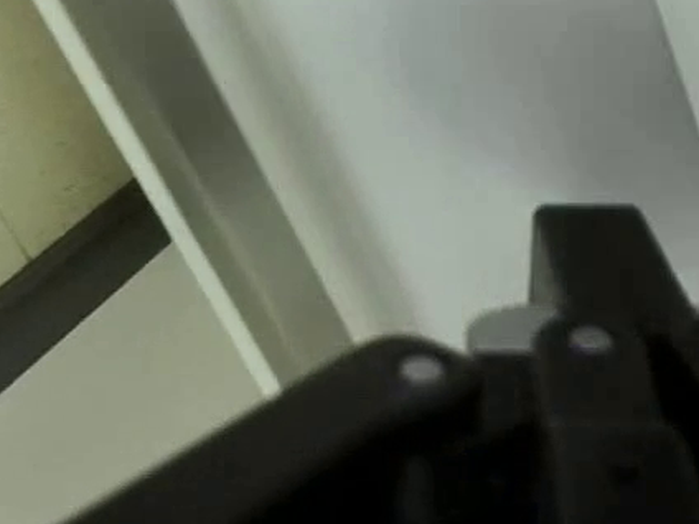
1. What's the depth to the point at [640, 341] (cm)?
It's 13.0 cm away.
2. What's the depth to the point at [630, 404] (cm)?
It's 11.5 cm away.
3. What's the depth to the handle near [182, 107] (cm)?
It's 19.9 cm away.
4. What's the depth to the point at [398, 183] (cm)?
It's 21.6 cm away.
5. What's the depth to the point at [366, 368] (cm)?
It's 12.1 cm away.
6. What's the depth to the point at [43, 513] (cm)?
It's 79.7 cm away.
